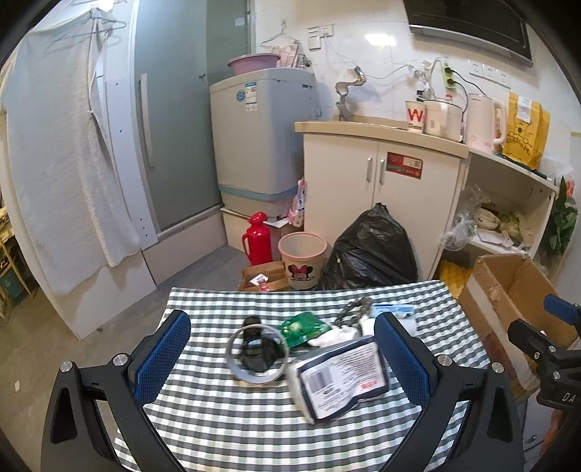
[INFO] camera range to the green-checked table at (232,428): 20.6 cm
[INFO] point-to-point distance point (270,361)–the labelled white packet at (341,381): 10.6 cm
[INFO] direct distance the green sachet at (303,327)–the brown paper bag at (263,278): 56.5 cm
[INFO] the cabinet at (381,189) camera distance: 82.1 cm
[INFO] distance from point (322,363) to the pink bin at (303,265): 80.1 cm
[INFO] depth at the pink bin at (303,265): 102.6 cm
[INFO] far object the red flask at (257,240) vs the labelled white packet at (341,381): the red flask
